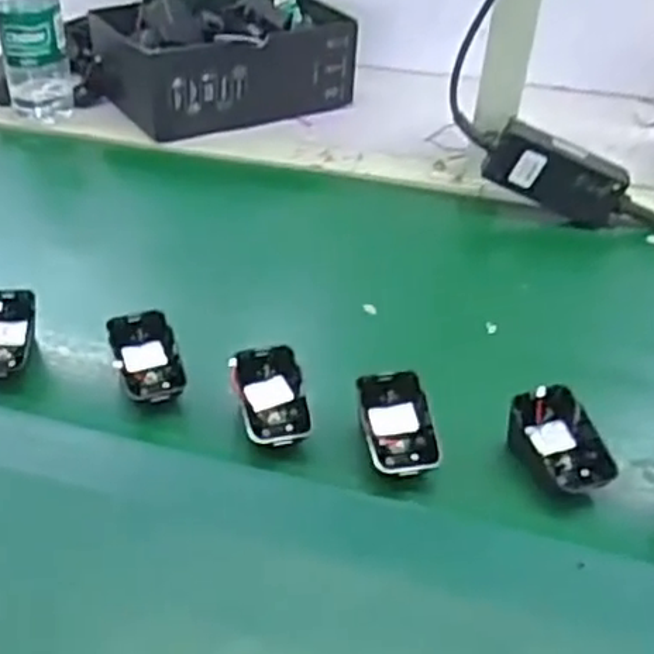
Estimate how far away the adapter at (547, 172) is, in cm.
74.1
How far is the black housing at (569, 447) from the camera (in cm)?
52.5
